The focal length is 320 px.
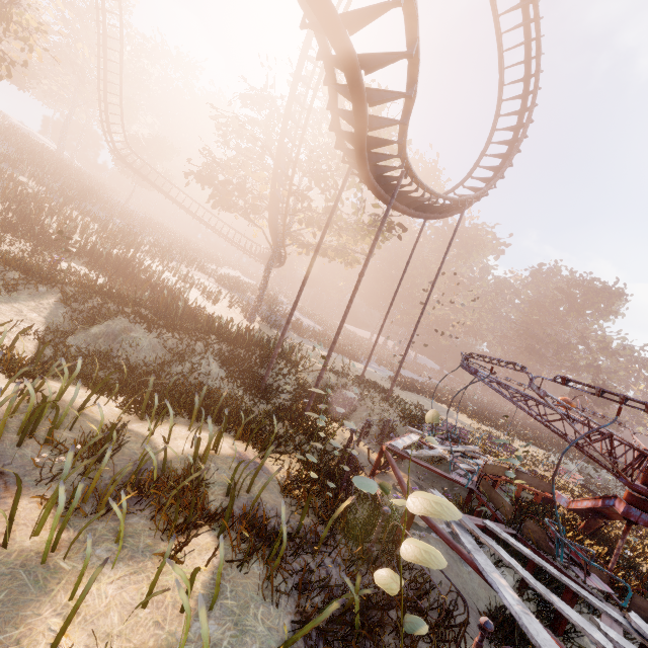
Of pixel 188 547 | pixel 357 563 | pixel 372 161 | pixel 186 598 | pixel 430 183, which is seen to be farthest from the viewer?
pixel 430 183

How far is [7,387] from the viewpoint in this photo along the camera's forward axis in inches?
215

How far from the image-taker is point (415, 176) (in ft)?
40.7

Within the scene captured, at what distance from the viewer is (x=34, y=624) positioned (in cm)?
303

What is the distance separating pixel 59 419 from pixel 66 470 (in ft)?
7.48

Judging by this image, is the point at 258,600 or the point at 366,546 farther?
the point at 366,546

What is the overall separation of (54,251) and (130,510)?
1626 cm

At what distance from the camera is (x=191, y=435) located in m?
7.57

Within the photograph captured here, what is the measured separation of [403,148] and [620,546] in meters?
12.2

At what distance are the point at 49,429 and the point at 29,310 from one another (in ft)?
22.9

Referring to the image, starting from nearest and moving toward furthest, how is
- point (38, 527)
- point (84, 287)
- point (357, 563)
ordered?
point (38, 527), point (357, 563), point (84, 287)

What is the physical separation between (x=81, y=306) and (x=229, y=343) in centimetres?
523

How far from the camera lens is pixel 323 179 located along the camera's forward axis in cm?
1930

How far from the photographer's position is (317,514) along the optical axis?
256 inches

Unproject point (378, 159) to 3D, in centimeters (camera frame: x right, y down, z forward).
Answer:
(174, -528, 1041)

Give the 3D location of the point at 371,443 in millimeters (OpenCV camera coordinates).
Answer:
(1941, 4947, 13359)

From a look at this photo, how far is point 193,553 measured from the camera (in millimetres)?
4410

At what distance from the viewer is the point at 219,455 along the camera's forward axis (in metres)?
7.04

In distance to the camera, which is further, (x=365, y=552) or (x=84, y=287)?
(x=84, y=287)

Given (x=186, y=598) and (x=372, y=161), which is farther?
(x=372, y=161)

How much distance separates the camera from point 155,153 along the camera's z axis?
46.9 meters

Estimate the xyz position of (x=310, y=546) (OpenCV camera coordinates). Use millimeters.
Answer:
(-224, 3639, 5305)

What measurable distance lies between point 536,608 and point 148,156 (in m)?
58.7
